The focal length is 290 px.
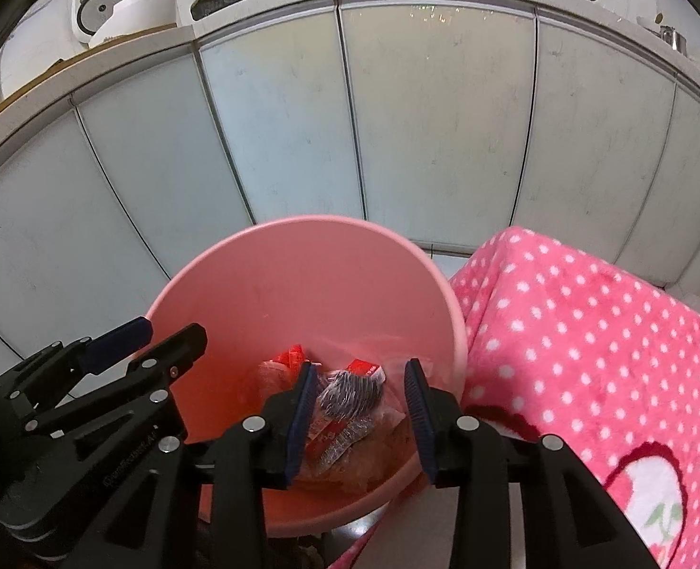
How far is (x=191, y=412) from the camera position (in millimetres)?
199

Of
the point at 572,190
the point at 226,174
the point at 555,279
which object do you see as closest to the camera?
the point at 555,279

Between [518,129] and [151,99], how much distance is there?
799 millimetres

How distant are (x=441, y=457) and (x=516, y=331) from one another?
3.83 inches

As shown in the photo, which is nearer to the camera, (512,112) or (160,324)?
(160,324)

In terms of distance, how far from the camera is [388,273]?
0.212 m

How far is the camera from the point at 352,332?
0.294 meters

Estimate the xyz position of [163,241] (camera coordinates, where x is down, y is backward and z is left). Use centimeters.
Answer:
(-10.2, -57.0, 43.1)

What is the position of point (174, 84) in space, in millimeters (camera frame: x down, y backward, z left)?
(-471, -473, 416)

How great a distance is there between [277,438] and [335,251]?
180 mm

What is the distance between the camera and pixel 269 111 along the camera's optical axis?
0.610m

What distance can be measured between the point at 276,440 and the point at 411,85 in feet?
2.094

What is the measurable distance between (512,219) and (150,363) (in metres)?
0.781

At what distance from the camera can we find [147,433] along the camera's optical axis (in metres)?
0.062

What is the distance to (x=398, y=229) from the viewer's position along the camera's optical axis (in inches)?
31.56

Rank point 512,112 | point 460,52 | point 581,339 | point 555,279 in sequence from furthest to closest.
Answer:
point 512,112
point 460,52
point 555,279
point 581,339

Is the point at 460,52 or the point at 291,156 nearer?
the point at 460,52

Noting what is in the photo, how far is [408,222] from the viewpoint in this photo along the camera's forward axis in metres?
0.774

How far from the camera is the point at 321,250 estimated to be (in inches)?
9.55

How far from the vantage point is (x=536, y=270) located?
0.522ft

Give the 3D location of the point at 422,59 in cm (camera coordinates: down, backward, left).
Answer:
(-45.1, -44.2, -13.9)

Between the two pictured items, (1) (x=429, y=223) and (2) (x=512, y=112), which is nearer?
(2) (x=512, y=112)

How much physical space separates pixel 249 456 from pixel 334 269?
0.195 metres
